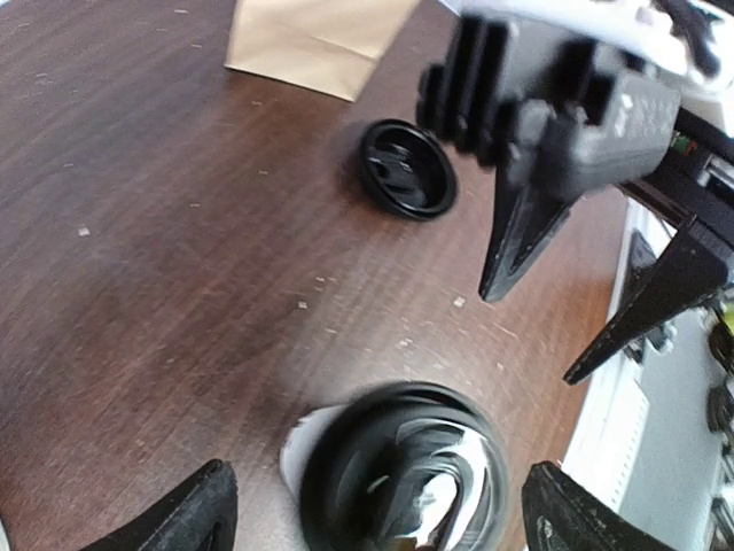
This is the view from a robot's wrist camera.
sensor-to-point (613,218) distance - 45.7 centimeters
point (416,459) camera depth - 11.9 centimeters
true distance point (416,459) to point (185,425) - 14.5 centimeters
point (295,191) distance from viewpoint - 26.2 centimeters
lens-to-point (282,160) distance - 26.4 centimeters
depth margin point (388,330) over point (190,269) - 4.8 centimeters
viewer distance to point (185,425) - 19.3 centimeters
